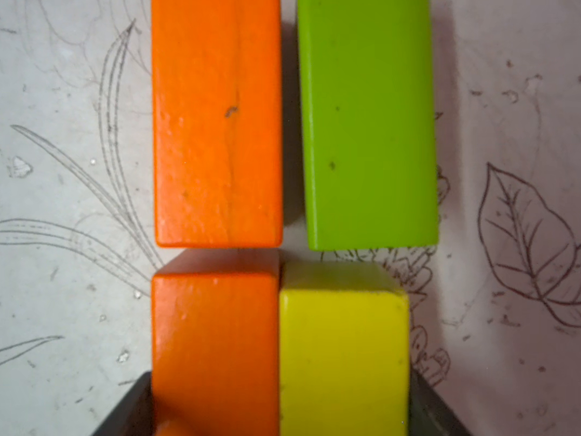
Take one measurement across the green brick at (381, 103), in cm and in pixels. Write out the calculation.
Real size ~ 2.9 cm
Edges: (302, 107), (433, 101)
Size in the image = sqrt((433 - 302)**2 + (107 - 101)**2) = 131 px
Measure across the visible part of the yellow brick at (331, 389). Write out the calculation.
Real size ~ 2.9 cm
Edges: (280, 389), (407, 389)
Size in the image = 407 - 280 = 127 px
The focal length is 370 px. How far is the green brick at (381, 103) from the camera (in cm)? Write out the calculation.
Depth = focal length * real size / size in the image = 370 * 2.9 / 131 = 8.2 cm
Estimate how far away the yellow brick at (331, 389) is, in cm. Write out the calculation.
Depth = focal length * real size / size in the image = 370 * 2.9 / 127 = 8.4 cm
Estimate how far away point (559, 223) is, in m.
0.111
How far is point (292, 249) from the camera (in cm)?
11.3
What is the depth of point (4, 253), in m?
0.116
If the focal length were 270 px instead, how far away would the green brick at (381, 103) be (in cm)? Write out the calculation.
Depth = focal length * real size / size in the image = 270 * 2.9 / 131 = 6.0 cm
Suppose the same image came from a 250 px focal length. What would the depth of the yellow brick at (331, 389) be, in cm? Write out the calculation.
Depth = focal length * real size / size in the image = 250 * 2.9 / 127 = 5.7 cm
